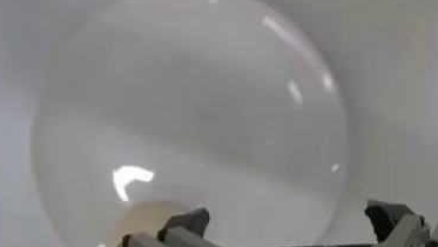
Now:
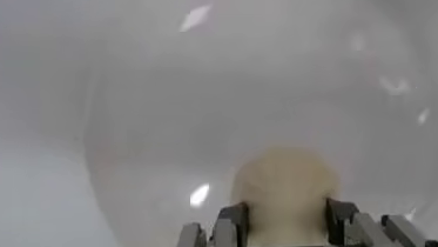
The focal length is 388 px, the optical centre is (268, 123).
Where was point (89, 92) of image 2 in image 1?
[49, 61]
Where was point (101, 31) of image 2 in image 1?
[73, 9]
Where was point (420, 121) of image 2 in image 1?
[337, 156]
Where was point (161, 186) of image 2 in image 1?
[94, 160]
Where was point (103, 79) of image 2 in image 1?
[65, 53]
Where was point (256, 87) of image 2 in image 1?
[201, 93]
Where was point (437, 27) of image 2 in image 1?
[371, 79]
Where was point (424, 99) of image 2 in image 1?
[345, 137]
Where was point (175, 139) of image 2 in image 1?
[117, 122]
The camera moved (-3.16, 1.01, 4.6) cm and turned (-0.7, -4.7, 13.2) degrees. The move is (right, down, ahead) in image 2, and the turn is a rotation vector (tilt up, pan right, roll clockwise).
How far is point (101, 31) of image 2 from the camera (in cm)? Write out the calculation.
Same point in image 1: (73, 9)
Lens distortion: small
Without the rotation = (73, 9) rotated by (0.7, 4.7, -13.2) degrees = (90, 51)
Parallax in y = 51 - 31 = 20 px
Pixels from centre = 51 - 123 = -72 px
Depth = (focal length * move down - pixels from centre * move ahead) / parallax = (388 * 1.01 - (-72) * 4.6) / 20 = (391.88 - (-331.2)) / 20 = 723.08 / 20 = 36.2 cm
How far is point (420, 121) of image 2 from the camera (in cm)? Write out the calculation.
Same point in image 1: (337, 156)
Lens distortion: small
Without the rotation = (337, 156) rotated by (0.7, 4.7, -13.2) degrees = (375, 131)
Parallax in x = 375 - 420 = -45 px
Pixels from centre = 375 - 268 = 107 px
Depth = (focal length * move right - pixels from centre * move ahead) / parallax = (388 * (-3.16) - 107 * 4.6) / (-45) = (-1226.08 - 492.2) / (-45) = -1718.28 / (-45) = 38.2 cm
